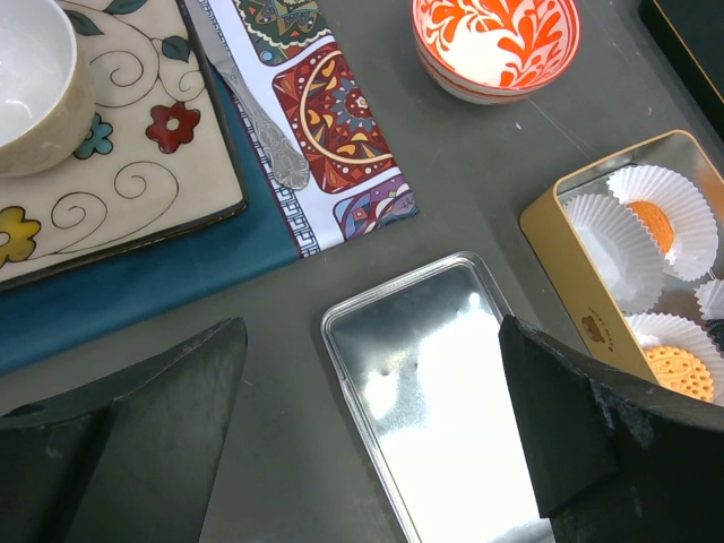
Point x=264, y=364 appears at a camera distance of 27.8cm.
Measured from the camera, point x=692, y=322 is 27.6cm away.
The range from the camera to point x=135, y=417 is 8.3cm.
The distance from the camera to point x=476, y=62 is 33.3cm.
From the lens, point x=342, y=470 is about 26.6cm away.
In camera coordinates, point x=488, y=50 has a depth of 33.5cm.
